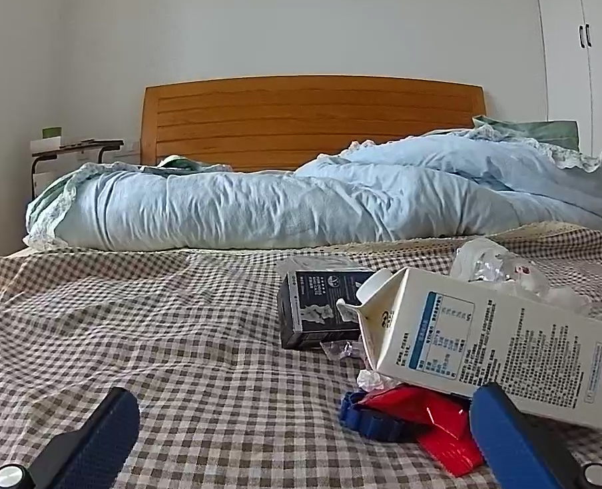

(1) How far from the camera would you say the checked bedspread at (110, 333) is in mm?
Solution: Around 387 millimetres.
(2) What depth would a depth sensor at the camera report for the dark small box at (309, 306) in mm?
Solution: The camera is 376 millimetres from the dark small box at (309, 306).
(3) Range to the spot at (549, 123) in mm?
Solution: Estimated at 855 millimetres.
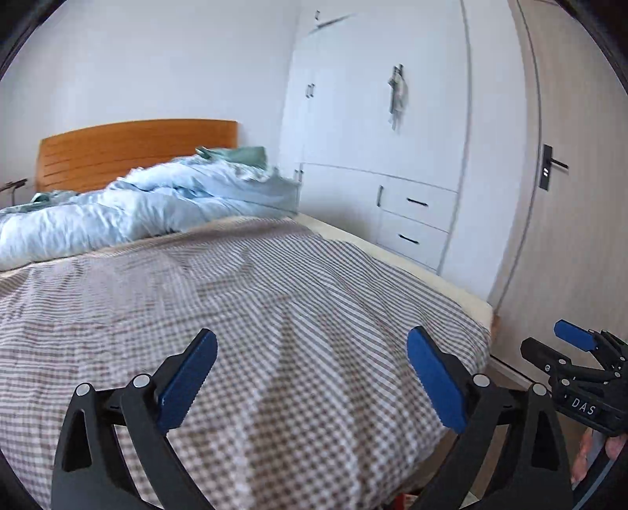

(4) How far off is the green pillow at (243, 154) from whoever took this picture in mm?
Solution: Maybe 808 millimetres.
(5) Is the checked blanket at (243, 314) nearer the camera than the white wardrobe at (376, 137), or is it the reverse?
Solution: The checked blanket is closest.
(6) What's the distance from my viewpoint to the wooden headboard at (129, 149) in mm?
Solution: It's 1264 millimetres away.
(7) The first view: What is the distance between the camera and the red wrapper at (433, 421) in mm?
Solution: Estimated at 234 millimetres.
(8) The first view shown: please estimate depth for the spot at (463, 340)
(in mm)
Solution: 231 millimetres from the camera.
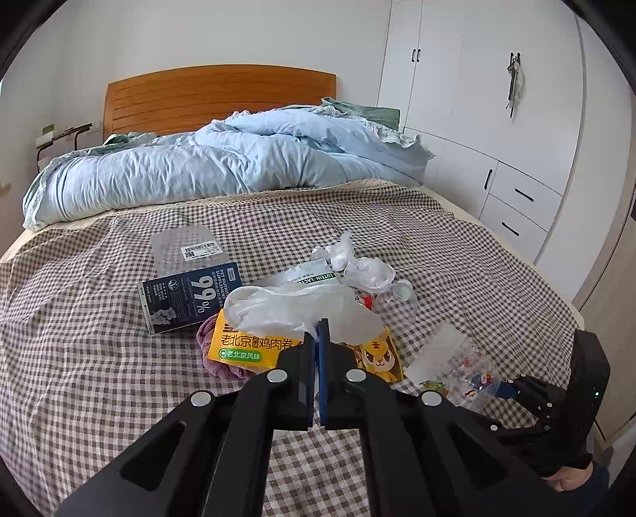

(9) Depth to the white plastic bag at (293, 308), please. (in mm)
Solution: Its depth is about 136 millimetres.
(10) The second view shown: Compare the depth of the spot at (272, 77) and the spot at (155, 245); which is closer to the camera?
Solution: The spot at (155, 245) is closest.
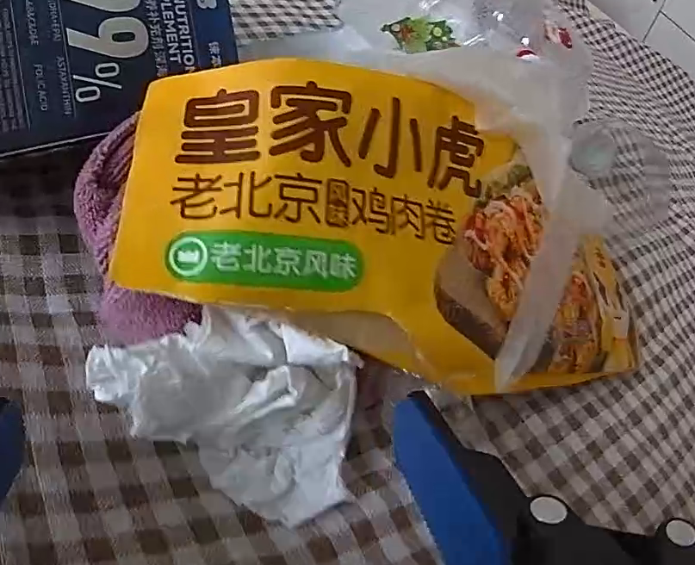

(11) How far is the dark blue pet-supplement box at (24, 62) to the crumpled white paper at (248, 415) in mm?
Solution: I get 111 millimetres.
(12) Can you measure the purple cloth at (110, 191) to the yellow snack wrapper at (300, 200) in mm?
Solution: Close to 47 millimetres.
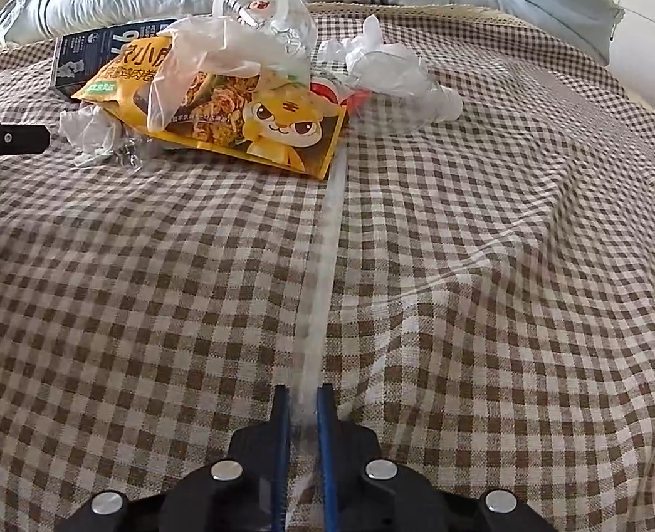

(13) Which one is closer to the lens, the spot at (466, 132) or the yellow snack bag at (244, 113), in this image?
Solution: Closer: the yellow snack bag at (244, 113)
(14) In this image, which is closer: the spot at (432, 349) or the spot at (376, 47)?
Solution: The spot at (432, 349), I think.
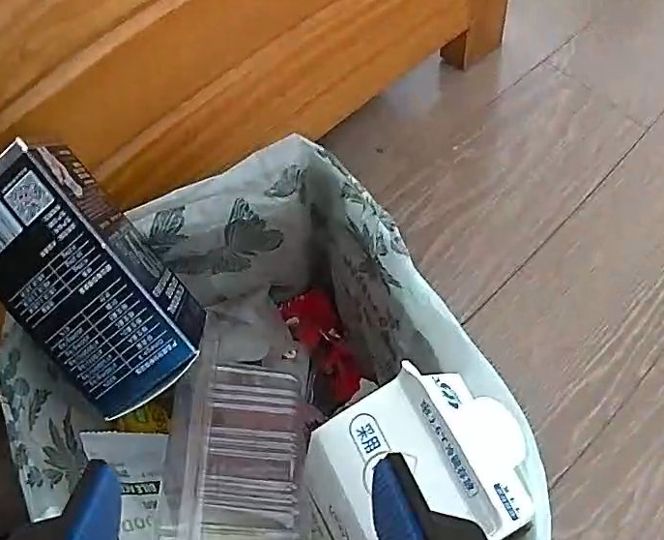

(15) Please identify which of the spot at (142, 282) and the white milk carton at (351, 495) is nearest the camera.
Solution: Pretty sure it's the white milk carton at (351, 495).
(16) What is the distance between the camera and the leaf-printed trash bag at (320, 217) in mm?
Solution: Around 337 millimetres.
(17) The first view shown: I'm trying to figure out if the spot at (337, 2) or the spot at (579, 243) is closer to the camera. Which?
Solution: That's the spot at (579, 243).
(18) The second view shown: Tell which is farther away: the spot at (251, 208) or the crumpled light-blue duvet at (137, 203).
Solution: The farther one is the spot at (251, 208).
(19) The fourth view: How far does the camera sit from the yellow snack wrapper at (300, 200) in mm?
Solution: The camera is 118 millimetres from the yellow snack wrapper at (300, 200).
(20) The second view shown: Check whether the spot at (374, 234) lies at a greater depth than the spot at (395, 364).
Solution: yes
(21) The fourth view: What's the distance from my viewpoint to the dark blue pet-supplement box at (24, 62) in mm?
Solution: It's roughly 115 millimetres from the lens.
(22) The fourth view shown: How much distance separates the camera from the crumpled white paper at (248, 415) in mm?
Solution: I'd say 123 millimetres.
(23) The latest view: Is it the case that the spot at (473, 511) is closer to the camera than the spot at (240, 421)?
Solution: yes
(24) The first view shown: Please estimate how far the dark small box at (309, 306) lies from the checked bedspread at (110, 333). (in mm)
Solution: Best guess: 210 millimetres.
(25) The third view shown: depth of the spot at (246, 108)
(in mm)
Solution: 1421 millimetres.
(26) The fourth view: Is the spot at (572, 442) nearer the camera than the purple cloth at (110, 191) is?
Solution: no
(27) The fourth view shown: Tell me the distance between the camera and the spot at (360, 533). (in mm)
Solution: That's 128 millimetres.
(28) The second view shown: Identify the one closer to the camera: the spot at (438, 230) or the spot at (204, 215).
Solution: It looks like the spot at (204, 215) is nearer.
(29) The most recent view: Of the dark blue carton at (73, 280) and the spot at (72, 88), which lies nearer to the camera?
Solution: The dark blue carton at (73, 280) is nearer.
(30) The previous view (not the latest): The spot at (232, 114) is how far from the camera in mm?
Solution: Estimated at 229 millimetres.
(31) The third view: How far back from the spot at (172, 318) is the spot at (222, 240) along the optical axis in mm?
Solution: The spot at (222, 240) is farther by 234 millimetres.
